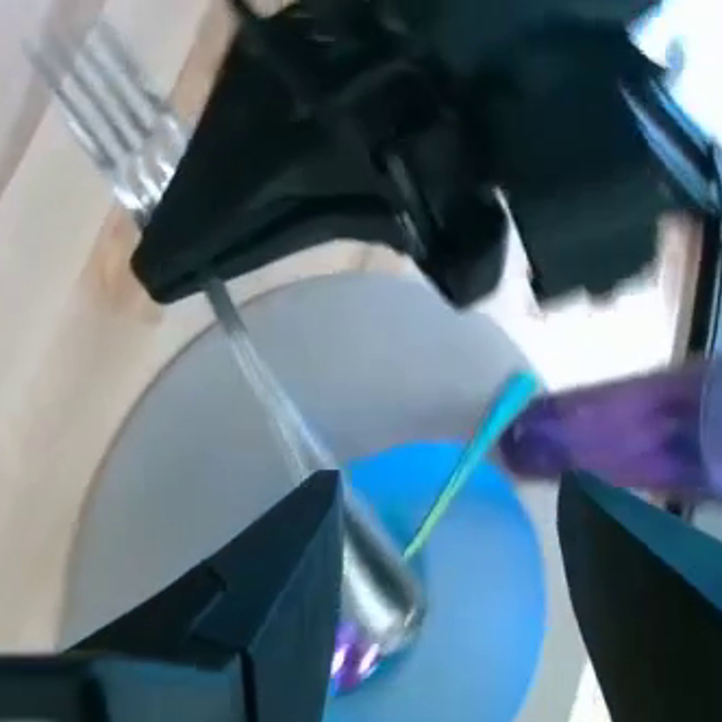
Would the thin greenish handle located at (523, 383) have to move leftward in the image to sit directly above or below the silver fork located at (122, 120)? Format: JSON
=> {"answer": "yes"}
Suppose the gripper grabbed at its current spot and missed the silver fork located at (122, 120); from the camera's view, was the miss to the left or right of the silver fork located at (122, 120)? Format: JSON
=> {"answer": "right"}
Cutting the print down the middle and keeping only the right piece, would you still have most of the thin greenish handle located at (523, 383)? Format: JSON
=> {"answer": "yes"}
